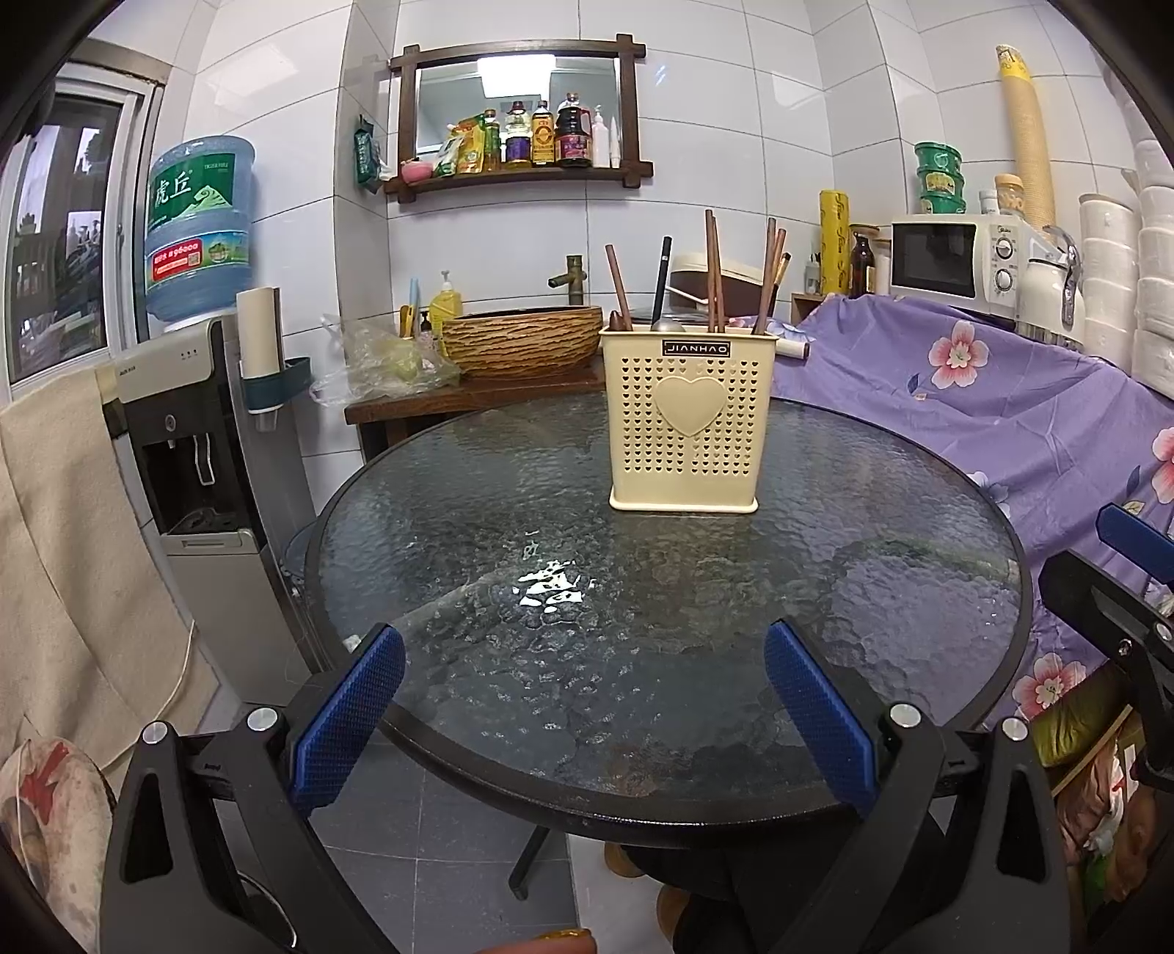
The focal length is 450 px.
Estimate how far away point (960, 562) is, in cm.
28.6
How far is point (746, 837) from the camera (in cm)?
14.0
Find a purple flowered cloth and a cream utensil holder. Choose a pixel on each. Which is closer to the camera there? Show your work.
Purple flowered cloth: at (919, 356), depth ≈ 78.1 cm
Cream utensil holder: at (687, 398), depth ≈ 34.4 cm
Depths: 34.4 < 78.1
Closer to the camera: cream utensil holder
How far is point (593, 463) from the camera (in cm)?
50.8
